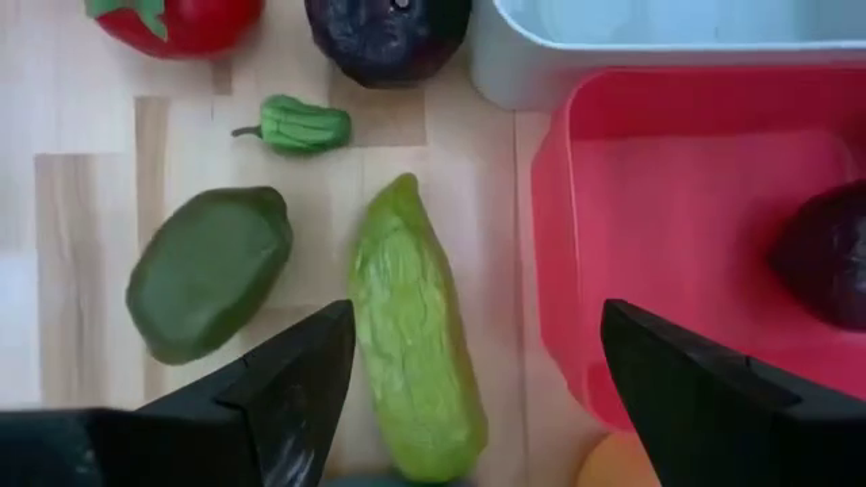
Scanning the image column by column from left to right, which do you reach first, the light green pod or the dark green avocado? The dark green avocado
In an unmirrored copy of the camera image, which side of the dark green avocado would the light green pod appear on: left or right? Right
